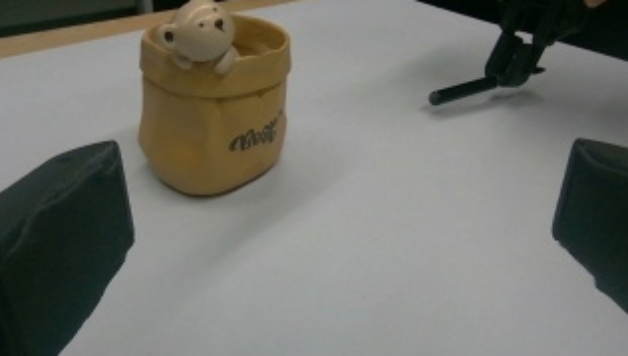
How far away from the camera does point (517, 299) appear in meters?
0.203

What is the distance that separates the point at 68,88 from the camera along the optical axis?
315 mm

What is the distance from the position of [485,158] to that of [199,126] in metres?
0.201

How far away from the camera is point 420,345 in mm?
177

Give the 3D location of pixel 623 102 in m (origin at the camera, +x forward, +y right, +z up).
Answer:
(0.419, 0.303, 0.074)

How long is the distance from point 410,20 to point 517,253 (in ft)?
1.390

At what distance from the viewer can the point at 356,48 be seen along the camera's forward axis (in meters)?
0.457

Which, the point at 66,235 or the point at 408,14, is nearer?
the point at 66,235

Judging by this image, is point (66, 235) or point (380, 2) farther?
point (380, 2)

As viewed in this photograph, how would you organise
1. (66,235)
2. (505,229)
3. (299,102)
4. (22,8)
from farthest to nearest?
(22,8) → (299,102) → (505,229) → (66,235)

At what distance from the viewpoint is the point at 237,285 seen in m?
0.190

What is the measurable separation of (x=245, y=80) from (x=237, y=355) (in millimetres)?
122

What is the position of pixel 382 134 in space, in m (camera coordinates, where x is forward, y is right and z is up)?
(0.316, 0.050, 0.032)

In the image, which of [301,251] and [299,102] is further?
[299,102]

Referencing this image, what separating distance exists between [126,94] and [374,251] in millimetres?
222

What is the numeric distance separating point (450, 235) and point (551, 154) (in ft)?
0.472

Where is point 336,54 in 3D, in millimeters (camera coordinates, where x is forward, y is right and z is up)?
(436, 23, 126)

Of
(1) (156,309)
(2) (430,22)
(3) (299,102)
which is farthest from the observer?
(2) (430,22)

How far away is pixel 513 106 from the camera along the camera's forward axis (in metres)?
0.386

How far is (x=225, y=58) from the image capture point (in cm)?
19.3

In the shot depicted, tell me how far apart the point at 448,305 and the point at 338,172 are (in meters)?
0.107

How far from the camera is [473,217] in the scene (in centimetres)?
24.8

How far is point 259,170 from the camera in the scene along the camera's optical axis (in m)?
0.246
